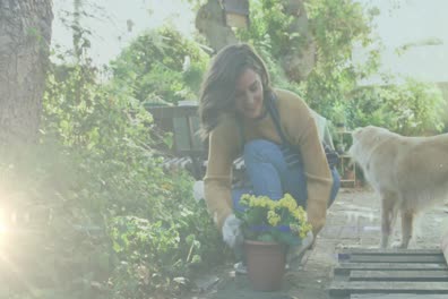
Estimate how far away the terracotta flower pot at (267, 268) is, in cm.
350.8
